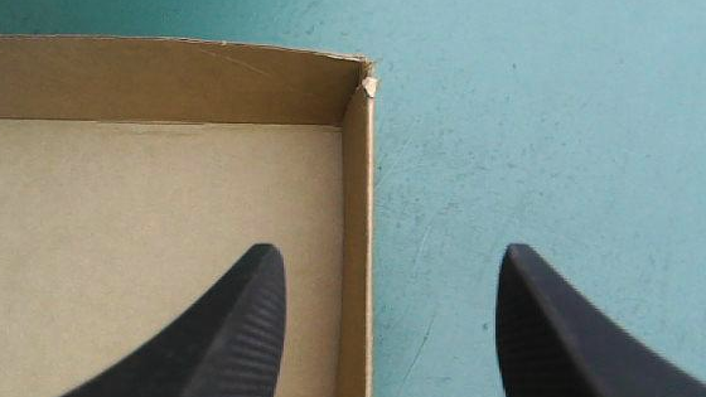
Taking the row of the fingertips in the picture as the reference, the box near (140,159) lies above it.
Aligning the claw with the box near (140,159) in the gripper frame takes 14 centimetres left and 7 centimetres down.
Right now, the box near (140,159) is 27 centimetres from the gripper tips.
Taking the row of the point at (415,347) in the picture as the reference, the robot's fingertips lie above it.
